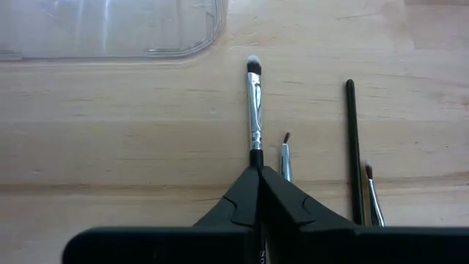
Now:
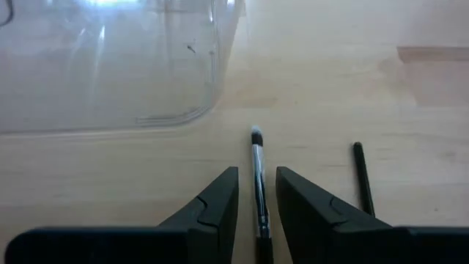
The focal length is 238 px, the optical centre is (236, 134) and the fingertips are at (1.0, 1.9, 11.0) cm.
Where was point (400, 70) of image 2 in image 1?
[402, 13]
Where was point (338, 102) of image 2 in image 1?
[336, 42]
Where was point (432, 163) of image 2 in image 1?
[421, 102]
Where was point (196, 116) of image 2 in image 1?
[200, 50]
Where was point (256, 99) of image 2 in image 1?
[258, 35]
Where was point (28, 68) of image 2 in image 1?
out of view
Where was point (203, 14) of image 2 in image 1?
out of view
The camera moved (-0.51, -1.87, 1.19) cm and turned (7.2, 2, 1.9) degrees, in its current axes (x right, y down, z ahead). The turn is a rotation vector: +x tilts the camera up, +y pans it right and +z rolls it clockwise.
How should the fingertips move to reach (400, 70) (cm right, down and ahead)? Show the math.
Same point in image 1: (402, 13)
Lens distortion: small
Without the rotation = (402, 13) rotated by (-7.2, -2, -1.9) degrees = (378, 46)
Parallax in y = 46 − 70 = -24 px
Pixels from centre = 46 − 134 = -88 px
Depth = (focal length × move down − pixels from centre × move ahead) ÷ parallax = (238 × (-1.87) − (-88) × 1.19) ÷ (-24) = (-445.06 − (-104.72)) ÷ (-24) = -340.34 ÷ (-24) = 14.2 cm
Right of the camera = (x − centre x) × depth ÷ focal length = (400 − 236) × 14.2 ÷ 238 = 9.8 cm
Down from the camera = (y − centre y) × depth ÷ focal length = (70 − 134) × 14.2 ÷ 238 = -3.8 cm
From the fingertips = (right, down, depth) − fingertips = (9.8, -3.8, 14.2) − (1.0, 1.9, 11.0) = (8.8, -5.7, 3.2) cm
Would the fingertips close on that exact spot? no
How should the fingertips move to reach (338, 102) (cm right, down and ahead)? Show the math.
Same point in image 1: (336, 42)
Lens distortion: small
Without the rotation = (336, 42) rotated by (-7.2, -2, -1.9) degrees = (320, 73)
Parallax in y = 73 − 102 = -29 px
Pixels from centre = 73 − 134 = -61 px
Depth = (focal length × move down − pixels from centre × move ahead) ÷ parallax = (238 × (-1.87) − (-61) × 1.19) ÷ (-29) = (-445.06 − (-72.59)) ÷ (-29) = -372.47 ÷ (-29) = 12.8 cm
Right of the camera = (x − centre x) × depth ÷ focal length = (338 − 236) × 12.8 ÷ 238 = 5.5 cm
Down from the camera = (y − centre y) × depth ÷ focal length = (102 − 134) × 12.8 ÷ 238 = -1.7 cm
From the fingertips = (right, down, depth) − fingertips = (5.5, -1.7, 12.8) − (1.0, 1.9, 11.0) = (4.5, -3.6, 1.8) cm
Would the fingertips close on that exact spot? no
